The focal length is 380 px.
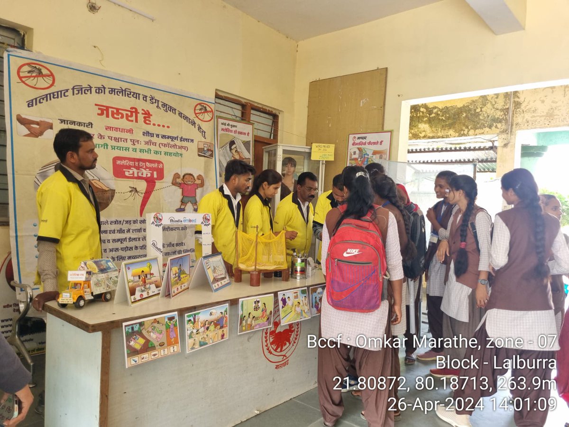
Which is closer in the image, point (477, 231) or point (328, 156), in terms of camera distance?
point (477, 231)

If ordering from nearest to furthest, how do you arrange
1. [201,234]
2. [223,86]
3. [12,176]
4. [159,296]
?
[159,296] → [201,234] → [12,176] → [223,86]

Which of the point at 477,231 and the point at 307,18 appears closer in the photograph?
the point at 477,231

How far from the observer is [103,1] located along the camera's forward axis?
332cm

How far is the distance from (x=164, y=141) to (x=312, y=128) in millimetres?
2205

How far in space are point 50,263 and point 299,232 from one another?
1.94 m

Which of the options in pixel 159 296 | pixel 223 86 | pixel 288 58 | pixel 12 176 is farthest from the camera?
pixel 288 58

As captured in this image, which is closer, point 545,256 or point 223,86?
point 545,256

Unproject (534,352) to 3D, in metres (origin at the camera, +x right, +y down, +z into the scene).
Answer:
(1.37, 0.76, 2.08)

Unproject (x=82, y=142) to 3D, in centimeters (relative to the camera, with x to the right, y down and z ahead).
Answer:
(-110, -39, 208)

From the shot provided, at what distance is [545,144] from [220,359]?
845 centimetres

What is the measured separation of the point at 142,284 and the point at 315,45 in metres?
4.37

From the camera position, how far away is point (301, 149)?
16.1 ft

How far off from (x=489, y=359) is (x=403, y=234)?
0.87m

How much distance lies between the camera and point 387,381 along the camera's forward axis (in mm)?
2039

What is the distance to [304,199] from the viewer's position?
11.3 feet

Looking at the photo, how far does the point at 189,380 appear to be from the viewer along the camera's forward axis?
1885 millimetres

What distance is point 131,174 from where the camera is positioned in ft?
11.4

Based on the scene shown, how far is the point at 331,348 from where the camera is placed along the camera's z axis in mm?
2119

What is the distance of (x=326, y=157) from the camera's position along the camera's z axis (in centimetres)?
486

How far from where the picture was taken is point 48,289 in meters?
1.90

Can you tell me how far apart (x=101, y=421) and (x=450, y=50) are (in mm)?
4388

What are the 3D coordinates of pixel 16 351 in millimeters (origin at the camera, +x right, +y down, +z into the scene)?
(-1703, 879, 2418)
